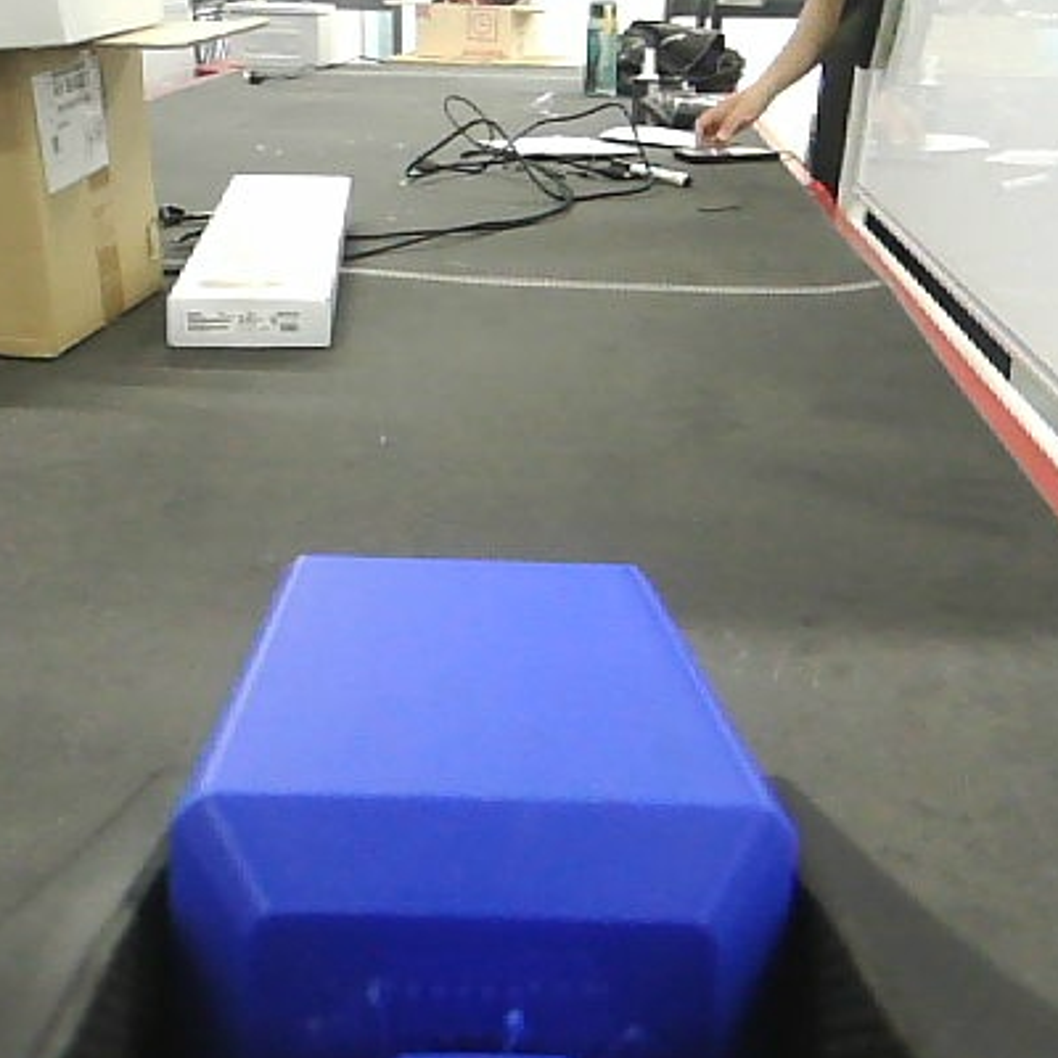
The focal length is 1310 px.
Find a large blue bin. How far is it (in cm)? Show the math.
Pixel: (477, 821)
Edge pixels: (173, 888), (792, 888)
Size in pixels = 792 - 173 = 619 px
Physical size ~ 4.6 cm
Depth = focal length * physical size / size in pixels = 1310 * 4.6 / 619 = 9.7 cm
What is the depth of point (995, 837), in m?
0.55
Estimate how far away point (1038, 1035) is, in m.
0.08
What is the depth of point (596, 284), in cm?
138.5
